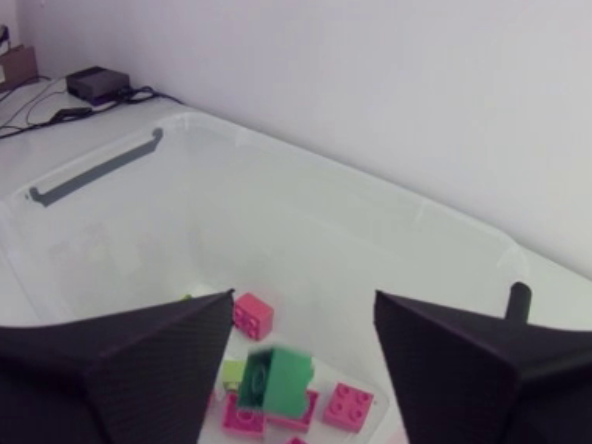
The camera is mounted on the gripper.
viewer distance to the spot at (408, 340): 89 mm
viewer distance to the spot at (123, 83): 813 mm
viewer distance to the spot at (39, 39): 1318 mm
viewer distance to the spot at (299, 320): 296 mm
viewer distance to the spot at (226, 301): 107 mm
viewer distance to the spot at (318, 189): 232 mm
